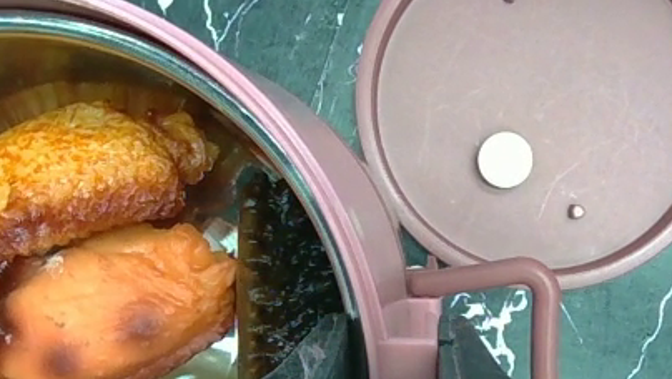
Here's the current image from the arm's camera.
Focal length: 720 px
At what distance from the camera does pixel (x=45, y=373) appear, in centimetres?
16.7 centimetres
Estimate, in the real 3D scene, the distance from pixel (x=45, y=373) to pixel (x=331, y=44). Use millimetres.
171 millimetres
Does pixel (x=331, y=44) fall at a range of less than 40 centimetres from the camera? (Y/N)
Y
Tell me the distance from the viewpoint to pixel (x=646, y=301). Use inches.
10.9 inches
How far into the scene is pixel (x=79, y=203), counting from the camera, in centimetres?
16.4 centimetres
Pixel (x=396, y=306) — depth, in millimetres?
131 millimetres
